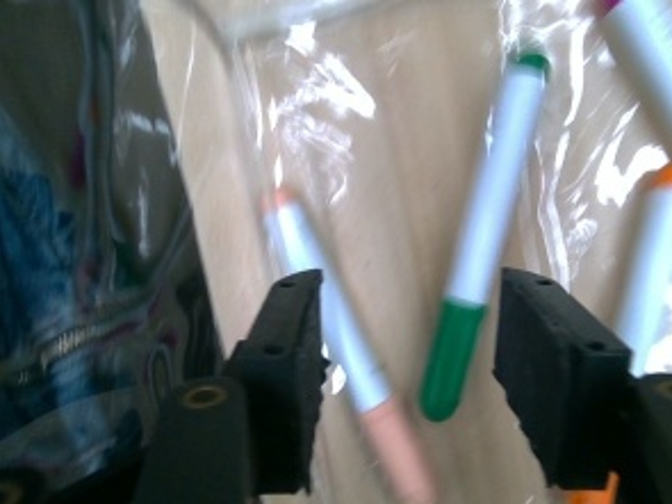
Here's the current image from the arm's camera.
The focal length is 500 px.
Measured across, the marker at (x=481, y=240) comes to 1.6 centimetres.
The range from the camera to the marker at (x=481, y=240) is 17.5 centimetres.
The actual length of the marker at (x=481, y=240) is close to 14.1 centimetres.
